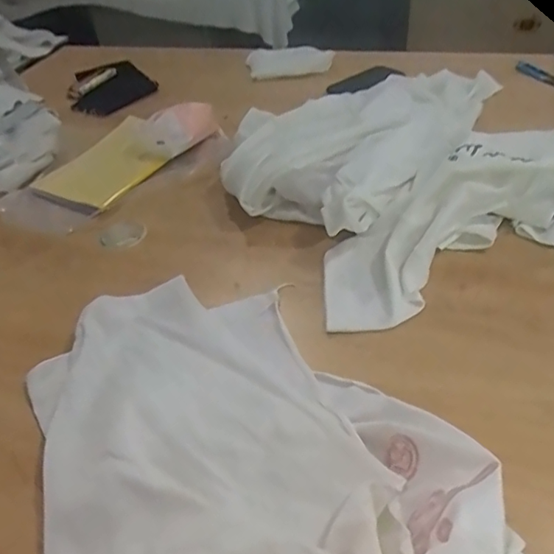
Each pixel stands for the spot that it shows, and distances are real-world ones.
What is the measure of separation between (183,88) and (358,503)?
95.5cm

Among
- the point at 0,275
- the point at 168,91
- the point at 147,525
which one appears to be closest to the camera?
the point at 147,525

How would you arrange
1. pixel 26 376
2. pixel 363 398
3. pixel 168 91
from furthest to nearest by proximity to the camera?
pixel 168 91, pixel 26 376, pixel 363 398

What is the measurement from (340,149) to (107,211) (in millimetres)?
347

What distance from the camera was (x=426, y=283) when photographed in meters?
0.579

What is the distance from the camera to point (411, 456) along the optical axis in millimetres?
406

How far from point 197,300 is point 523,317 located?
353mm

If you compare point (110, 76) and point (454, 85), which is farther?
point (110, 76)

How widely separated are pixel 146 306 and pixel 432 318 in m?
0.319

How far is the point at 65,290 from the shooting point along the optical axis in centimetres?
67.3

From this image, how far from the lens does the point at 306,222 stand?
2.308ft

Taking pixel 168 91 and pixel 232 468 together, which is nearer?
pixel 232 468

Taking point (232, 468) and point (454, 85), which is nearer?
point (232, 468)

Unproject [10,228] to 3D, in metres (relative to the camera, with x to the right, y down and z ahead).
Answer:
(-0.390, -0.071, 0.753)

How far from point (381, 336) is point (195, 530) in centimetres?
25.9

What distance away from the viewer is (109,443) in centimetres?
45.7

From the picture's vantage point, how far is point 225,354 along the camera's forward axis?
534mm

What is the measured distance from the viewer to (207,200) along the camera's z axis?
777 mm

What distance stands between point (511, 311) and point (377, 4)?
1.724m

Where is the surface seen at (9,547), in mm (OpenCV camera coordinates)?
(-223, 225, 428)

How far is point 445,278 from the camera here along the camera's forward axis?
1.930 feet

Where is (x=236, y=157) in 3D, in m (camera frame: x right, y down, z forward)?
(-0.055, -0.163, 0.699)

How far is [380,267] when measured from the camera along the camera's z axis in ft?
1.939
